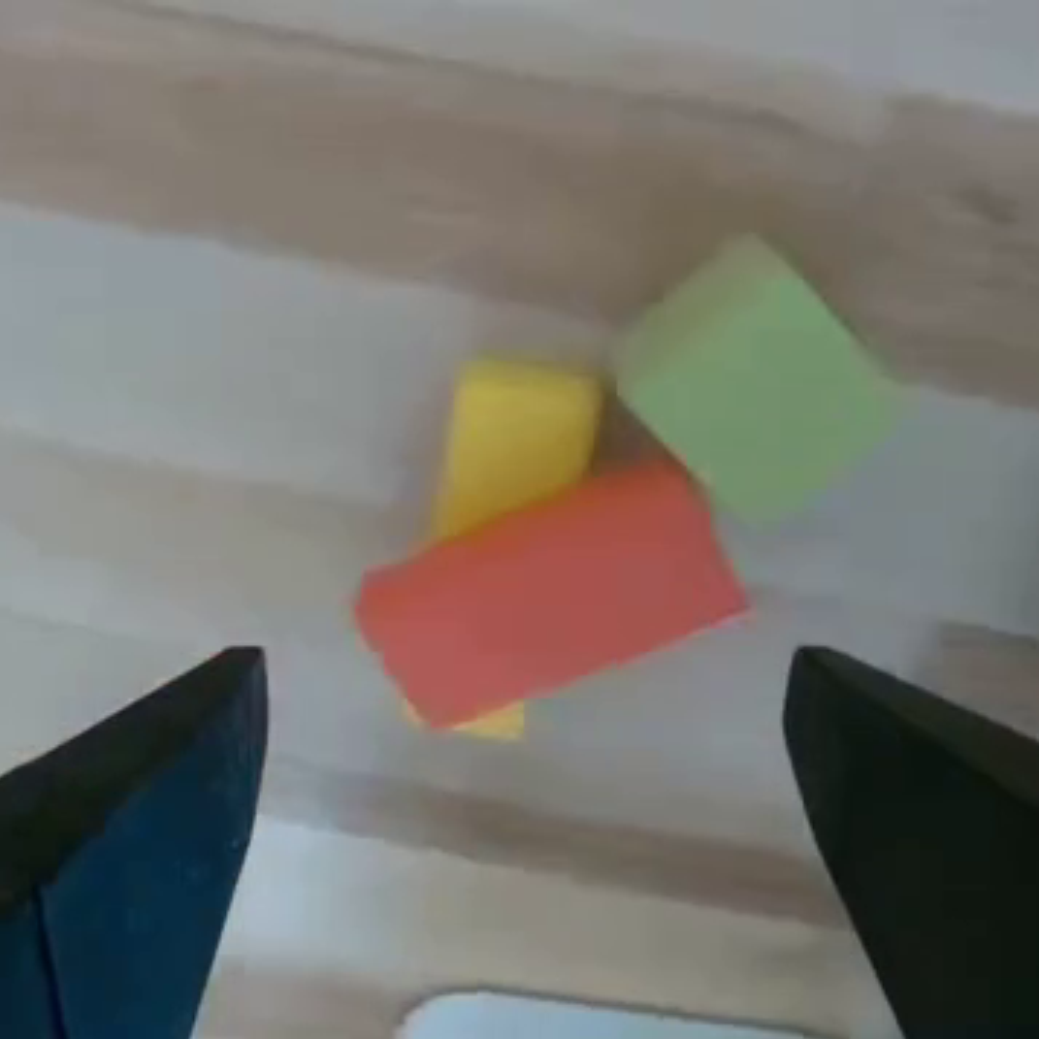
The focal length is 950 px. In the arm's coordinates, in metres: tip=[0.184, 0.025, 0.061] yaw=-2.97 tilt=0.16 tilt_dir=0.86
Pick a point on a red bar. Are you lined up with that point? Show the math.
Red bar: pixel (554, 595)
Spot straight below the gripper: (544, 505)
Offset right in the picture: about 0.003 m
Offset up in the picture: about -0.015 m
Picture right, in the arm's axes = (cos(yaw), sin(yaw)) = (cos(-2.97), sin(-2.97)) = (-0.985, -0.171)
Picture up, in the arm's axes = (-sin(yaw), cos(yaw)) = (0.171, -0.985)
Move = offset right * picture right + offset up * picture up = 0.003 * (-0.985, -0.171) + (-0.015) * (0.171, -0.985) = (-0.006, 0.014) m
Goal = tip + move = (0.184, 0.025) + (-0.006, 0.014) = (0.178, 0.039) m
Length of the move = sqrt((-0.006)^2 + 0.014^2) = 0.015 m
Lined up (within 0.02 m)? 0.015 < 0.02, so yes
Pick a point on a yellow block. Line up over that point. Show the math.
Yellow block: pixel (516, 446)
Spot straight below the gripper: (544, 505)
Offset right in the picture: about -0.005 m
Offset up in the picture: about 0.006 m
Picture right, in the arm's axes = (cos(yaw), sin(yaw)) = (cos(-2.97), sin(-2.97)) = (-0.985, -0.171)
Picture up, in the arm's axes = (-sin(yaw), cos(yaw)) = (0.171, -0.985)
Move = offset right * picture right + offset up * picture up = -0.005 * (-0.985, -0.171) + 0.006 * (0.171, -0.985) = (0.006, -0.005) m
Goal = tip + move = (0.184, 0.025) + (0.006, -0.005) = (0.190, 0.020) m
Length of the move = sqrt(0.006^2 + (-0.005)^2) = 0.008 m
Lined up before the move (within 0.02 m)? 0.008 < 0.02, so yes
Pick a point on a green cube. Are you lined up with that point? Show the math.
Green cube: pixel (758, 382)
Spot straight below the gripper: (544, 505)
Offset right in the picture: about 0.031 m
Offset up in the picture: about 0.023 m
Picture right, in the arm's axes = (cos(yaw), sin(yaw)) = (cos(-2.97), sin(-2.97)) = (-0.985, -0.171)
Picture up, in the arm's axes = (-sin(yaw), cos(yaw)) = (0.171, -0.985)
Move = offset right * picture right + offset up * picture up = 0.031 * (-0.985, -0.171) + 0.023 * (0.171, -0.985) = (-0.027, -0.028) m
Goal = tip + move = (0.184, 0.025) + (-0.027, -0.028) = (0.157, -0.003) m
Length of the move = sqrt((-0.027)^2 + (-0.028)^2) = 0.039 m
Lined up (within 0.02 m)? 0.039 >= 0.02, so no
